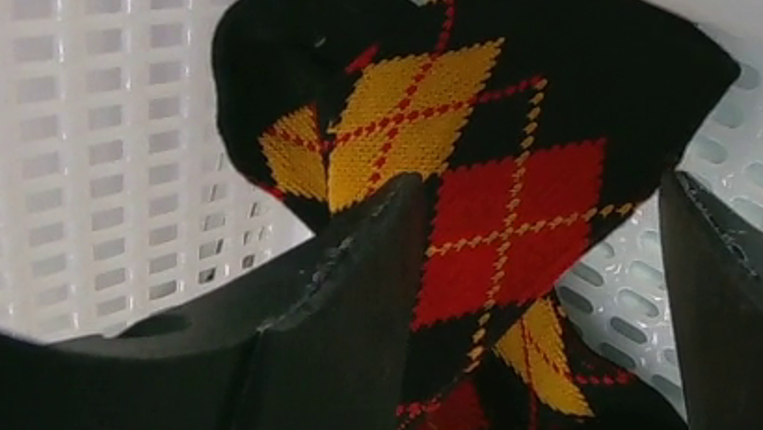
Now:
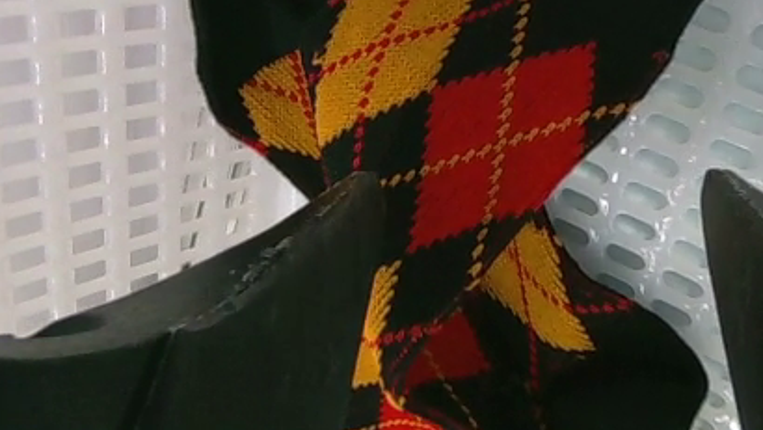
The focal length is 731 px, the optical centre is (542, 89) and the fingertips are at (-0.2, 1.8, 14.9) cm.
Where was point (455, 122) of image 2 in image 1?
[464, 205]
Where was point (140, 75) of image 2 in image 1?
[163, 125]
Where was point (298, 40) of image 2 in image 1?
[317, 95]
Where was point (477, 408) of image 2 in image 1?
out of view
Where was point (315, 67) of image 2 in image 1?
[330, 135]
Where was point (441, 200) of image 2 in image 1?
[446, 279]
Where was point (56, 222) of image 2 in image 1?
[80, 262]
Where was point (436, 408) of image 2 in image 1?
out of view
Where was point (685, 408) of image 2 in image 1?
out of view
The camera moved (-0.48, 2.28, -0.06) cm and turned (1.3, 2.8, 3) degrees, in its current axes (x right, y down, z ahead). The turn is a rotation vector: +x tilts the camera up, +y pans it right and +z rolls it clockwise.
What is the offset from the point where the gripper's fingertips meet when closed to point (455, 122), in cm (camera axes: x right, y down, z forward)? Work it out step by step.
Same point in image 1: (464, 205)
Lens distortion: small
Without the rotation = (464, 205) rotated by (-1.3, -2.8, -3) degrees = (434, 228)
Parallax in y = 228 - 122 = 106 px
Pixels from centre = 228 - 89 = 139 px
Depth = (focal length * move down - pixels from centre * move ahead) / parallax = (731 * 2.28 - 139 * (-0.06)) / 106 = (1666.68 - (-8.34)) / 106 = 1675.02 / 106 = 15.8 cm
Right of the camera = (x - centre x) * depth / focal length = (455 - 542) * 15.8 / 731 = -1.9 cm
Down from the camera = (y - centre y) * depth / focal length = (122 - 89) * 15.8 / 731 = 0.7 cm
From the fingertips = (right, down, depth) - fingertips = (-1.9, 0.7, 15.8) - (-0.2, 1.8, 14.9) = (-1.7, -1.1, 0.9) cm
Between the fingers? maybe
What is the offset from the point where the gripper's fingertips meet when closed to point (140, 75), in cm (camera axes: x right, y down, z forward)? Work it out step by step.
Same point in image 1: (163, 125)
Lens distortion: small
Without the rotation = (163, 125) rotated by (-1.3, -2.8, -3) degrees = (119, 164)
Parallax in y = 164 - 75 = 89 px
Pixels from centre = 164 - 89 = 75 px
Depth = (focal length * move down - pixels from centre * move ahead) / parallax = (731 * 2.28 - 75 * (-0.06)) / 89 = (1666.68 - (-4.5)) / 89 = 1671.18 / 89 = 18.8 cm
Right of the camera = (x - centre x) * depth / focal length = (140 - 542) * 18.8 / 731 = -10.3 cm
Down from the camera = (y - centre y) * depth / focal length = (75 - 89) * 18.8 / 731 = -0.4 cm
From the fingertips = (right, down, depth) - fingertips = (-10.3, -0.4, 18.8) - (-0.2, 1.8, 14.9) = (-10.1, -2.2, 3.9) cm
Between the fingers? no
